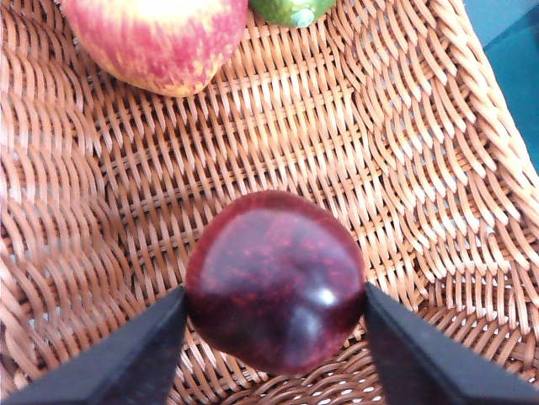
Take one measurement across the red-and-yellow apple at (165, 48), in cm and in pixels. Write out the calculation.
Actual size ≈ 5.7 cm
Edges: (84, 48), (235, 48)
Apparent size = 235 - 84 = 151 px
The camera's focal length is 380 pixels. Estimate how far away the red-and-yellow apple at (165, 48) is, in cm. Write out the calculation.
Distance from the camera = focal length · actual size / apparent size = 380 · 5.7 / 151 = 14.3 cm
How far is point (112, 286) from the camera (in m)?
0.161
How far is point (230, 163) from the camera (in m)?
0.187
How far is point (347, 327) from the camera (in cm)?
11.9
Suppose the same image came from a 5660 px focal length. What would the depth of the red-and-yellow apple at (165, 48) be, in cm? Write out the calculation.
Distance from the camera = focal length · actual size / apparent size = 5660 · 5.7 / 151 = 213.7 cm
